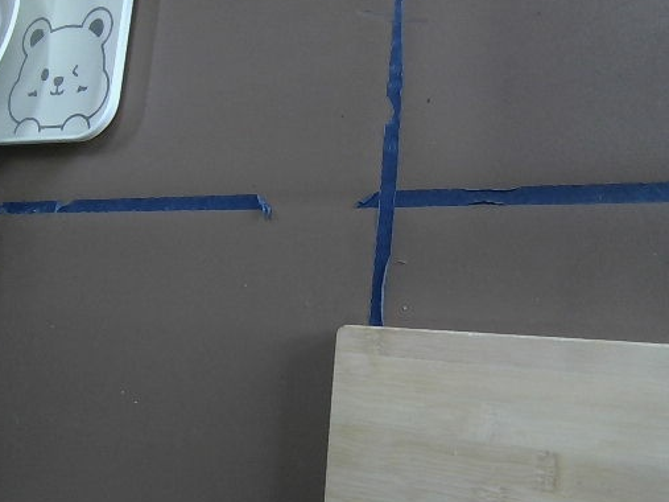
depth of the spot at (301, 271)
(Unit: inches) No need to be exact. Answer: 15 in
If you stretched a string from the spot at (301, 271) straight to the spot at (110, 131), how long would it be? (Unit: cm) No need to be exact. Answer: 20 cm
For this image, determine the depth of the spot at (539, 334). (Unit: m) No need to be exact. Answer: 0.31 m
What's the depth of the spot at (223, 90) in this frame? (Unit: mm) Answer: 424 mm
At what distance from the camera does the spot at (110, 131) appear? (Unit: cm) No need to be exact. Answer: 47 cm
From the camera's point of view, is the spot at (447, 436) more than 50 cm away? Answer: no
